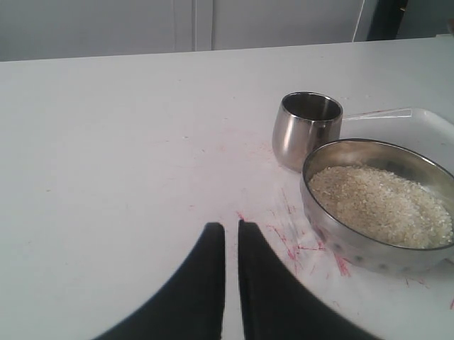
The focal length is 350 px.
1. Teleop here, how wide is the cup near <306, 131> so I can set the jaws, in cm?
approximately 7.8 centimeters
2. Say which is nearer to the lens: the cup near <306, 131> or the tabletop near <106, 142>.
the cup
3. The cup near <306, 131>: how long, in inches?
approximately 4.4 inches
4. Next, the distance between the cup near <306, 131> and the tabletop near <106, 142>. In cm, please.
approximately 28.2 centimeters
